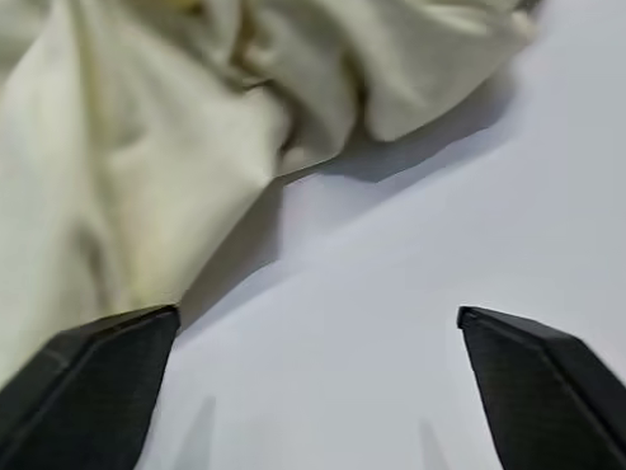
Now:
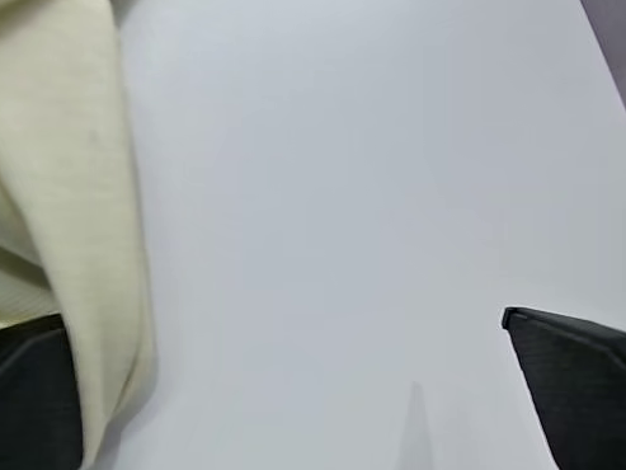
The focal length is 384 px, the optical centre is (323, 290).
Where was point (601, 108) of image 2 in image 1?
out of view
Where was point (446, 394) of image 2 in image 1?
out of view
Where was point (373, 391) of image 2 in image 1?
out of view
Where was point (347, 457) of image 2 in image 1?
out of view
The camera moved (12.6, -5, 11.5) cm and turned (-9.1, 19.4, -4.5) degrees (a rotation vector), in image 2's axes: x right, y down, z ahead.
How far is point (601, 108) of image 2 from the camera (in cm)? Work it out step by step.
In image 1: out of view, so can't triangulate
Estimated depth: about 22.4 cm
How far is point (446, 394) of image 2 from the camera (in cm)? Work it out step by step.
In image 1: out of view, so can't triangulate
Estimated depth: about 13.4 cm
